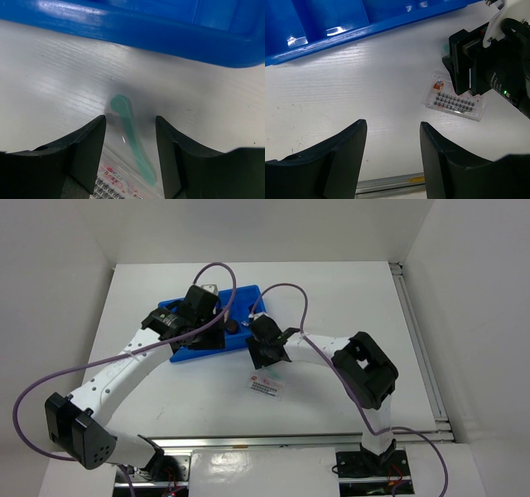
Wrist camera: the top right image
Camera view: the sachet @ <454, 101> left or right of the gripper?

right

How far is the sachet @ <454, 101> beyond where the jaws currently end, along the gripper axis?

5.8 in

